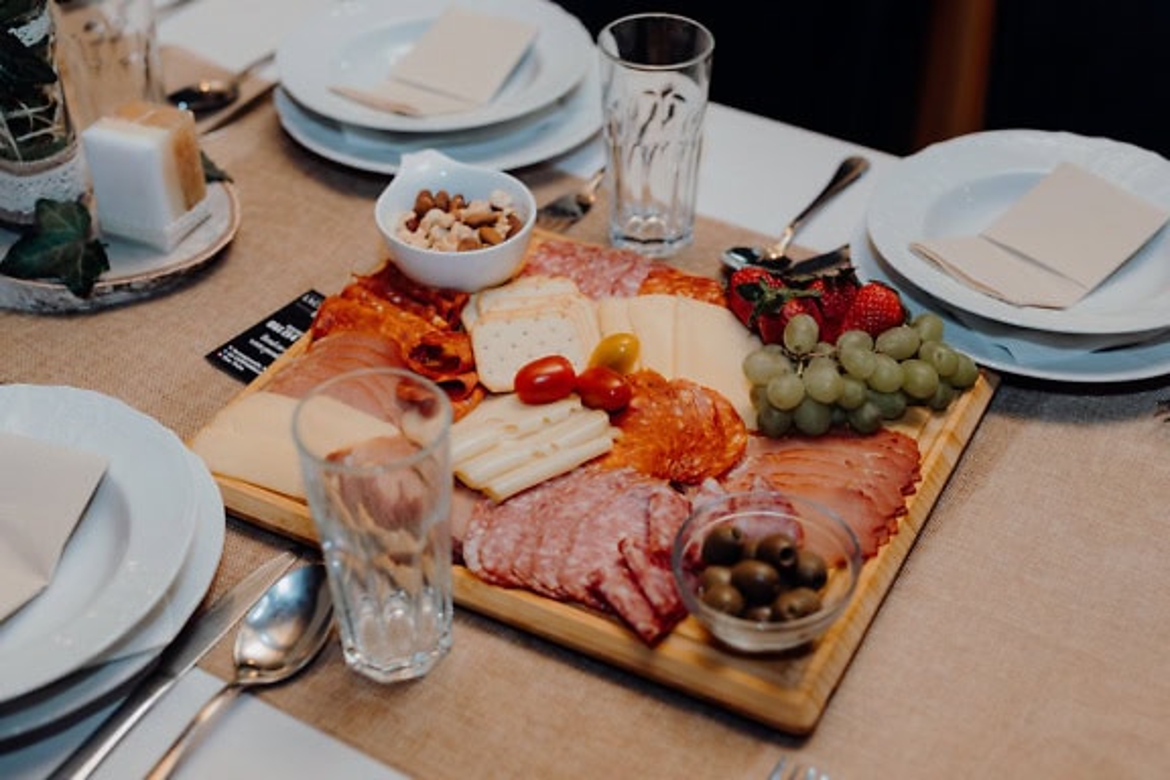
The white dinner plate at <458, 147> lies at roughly 1.53 metres from the camera.
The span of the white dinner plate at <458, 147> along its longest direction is 0.23 metres.
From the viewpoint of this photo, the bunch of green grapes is 1.23 metres away.
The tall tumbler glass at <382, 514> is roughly 0.07 metres across.
